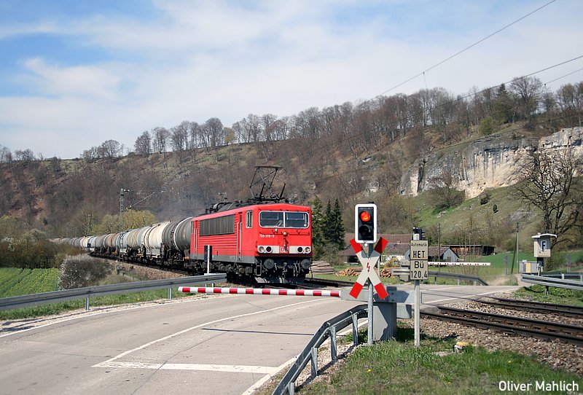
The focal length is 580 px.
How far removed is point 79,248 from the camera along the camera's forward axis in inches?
2454

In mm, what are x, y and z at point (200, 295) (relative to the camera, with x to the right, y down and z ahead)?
(-3192, 3448, 20391)

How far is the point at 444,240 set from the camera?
7125 cm

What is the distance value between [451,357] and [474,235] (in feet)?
160

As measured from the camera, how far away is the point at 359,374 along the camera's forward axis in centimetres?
823

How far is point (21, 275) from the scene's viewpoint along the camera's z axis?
47.8 m

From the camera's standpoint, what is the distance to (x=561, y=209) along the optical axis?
50.6m

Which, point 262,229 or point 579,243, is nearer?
point 262,229

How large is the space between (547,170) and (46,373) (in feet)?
161

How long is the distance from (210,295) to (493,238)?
50.1 meters

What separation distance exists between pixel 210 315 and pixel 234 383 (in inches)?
277

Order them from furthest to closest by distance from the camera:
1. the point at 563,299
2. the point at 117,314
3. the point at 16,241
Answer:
1. the point at 16,241
2. the point at 563,299
3. the point at 117,314

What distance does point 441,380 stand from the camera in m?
7.65

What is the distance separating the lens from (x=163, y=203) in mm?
68375

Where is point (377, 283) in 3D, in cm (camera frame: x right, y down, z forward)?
(152, 152, 1023)

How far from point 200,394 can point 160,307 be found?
32.2ft

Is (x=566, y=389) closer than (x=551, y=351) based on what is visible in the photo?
Yes

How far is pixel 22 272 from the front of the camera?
50375 millimetres

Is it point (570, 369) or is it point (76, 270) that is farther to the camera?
point (76, 270)

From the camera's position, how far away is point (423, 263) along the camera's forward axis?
9875 mm

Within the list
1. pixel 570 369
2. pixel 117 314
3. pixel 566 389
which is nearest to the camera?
pixel 566 389

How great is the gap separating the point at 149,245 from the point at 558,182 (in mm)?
34008

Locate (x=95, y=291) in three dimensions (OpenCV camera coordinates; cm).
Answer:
(-543, 262, 1609)
